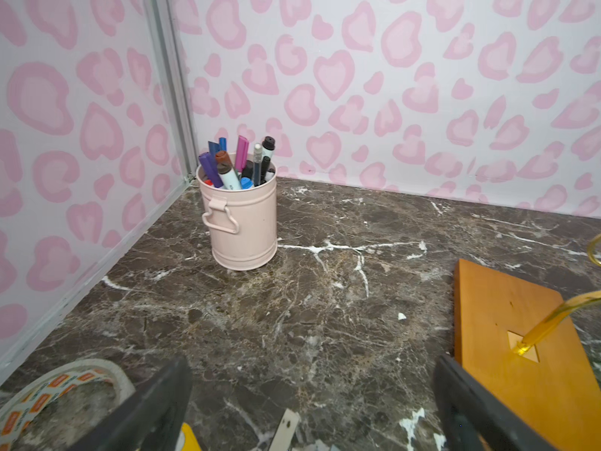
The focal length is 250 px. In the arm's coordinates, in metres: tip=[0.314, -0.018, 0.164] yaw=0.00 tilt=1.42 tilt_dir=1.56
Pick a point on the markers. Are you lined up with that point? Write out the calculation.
Markers: pixel (229, 176)
Going straight down, the gripper lands: below the image
Gap right in the image ~ -0.081 m
Gap up in the image ~ 0.187 m
Image right, in the arm's axes = (cos(yaw), sin(yaw)) = (cos(0.00), sin(0.00)) = (1.000, 0.000)
Image up, in the arm's axes = (-sin(yaw), cos(yaw)) = (0.000, 1.000)
Move = gap right * image right + gap up * image up = -0.081 * (1.000, 0.000) + 0.187 * (0.000, 1.000) = (-0.081, 0.187) m
Target = tip + move = (0.314, -0.018) + (-0.081, 0.187) = (0.233, 0.169) m
Length of the move = sqrt((-0.081)**2 + 0.187**2) = 0.204 m
Lined up (within 0.02 m)? 0.204 >= 0.02, so no
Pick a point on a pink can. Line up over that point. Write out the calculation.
Pink can: pixel (245, 230)
Going straight down, the gripper lands: below the image
Gap right in the image ~ -0.070 m
Gap up in the image ~ 0.191 m
Image right, in the arm's axes = (cos(yaw), sin(yaw)) = (cos(0.00), sin(0.00)) = (1.000, 0.000)
Image up, in the arm's axes = (-sin(yaw), cos(yaw)) = (0.000, 1.000)
Move = gap right * image right + gap up * image up = -0.070 * (1.000, 0.000) + 0.191 * (0.000, 1.000) = (-0.070, 0.191) m
Target = tip + move = (0.314, -0.018) + (-0.070, 0.191) = (0.244, 0.173) m
Length of the move = sqrt((-0.070)**2 + 0.191**2) = 0.203 m
Lined up before the move (within 0.02 m)? 0.203 >= 0.02, so no
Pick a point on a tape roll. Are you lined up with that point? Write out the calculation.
Tape roll: pixel (51, 384)
Going straight down, the gripper lands: below the image
Gap right in the image ~ -0.201 m
Gap up in the image ~ 0.048 m
Image right, in the arm's axes = (cos(yaw), sin(yaw)) = (cos(0.00), sin(0.00)) = (1.000, 0.000)
Image up, in the arm's axes = (-sin(yaw), cos(yaw)) = (0.000, 1.000)
Move = gap right * image right + gap up * image up = -0.201 * (1.000, 0.000) + 0.048 * (0.000, 1.000) = (-0.201, 0.048) m
Target = tip + move = (0.314, -0.018) + (-0.201, 0.048) = (0.113, 0.030) m
Length of the move = sqrt((-0.201)**2 + 0.048**2) = 0.207 m
Lined up (within 0.02 m)? 0.207 >= 0.02, so no
